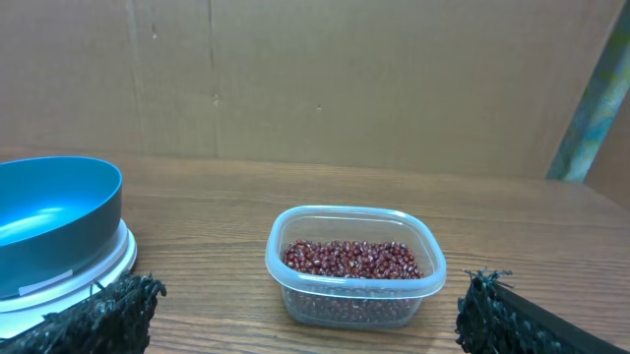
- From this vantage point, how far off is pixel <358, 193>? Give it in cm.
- 53.4 cm.
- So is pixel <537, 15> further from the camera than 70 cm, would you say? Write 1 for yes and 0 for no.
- 0
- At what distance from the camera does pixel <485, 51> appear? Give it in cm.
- Its depth is about 54.5 cm.
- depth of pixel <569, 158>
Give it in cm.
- The camera is 62.5 cm from pixel <569, 158>.
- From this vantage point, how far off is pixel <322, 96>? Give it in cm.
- That's 58.1 cm.
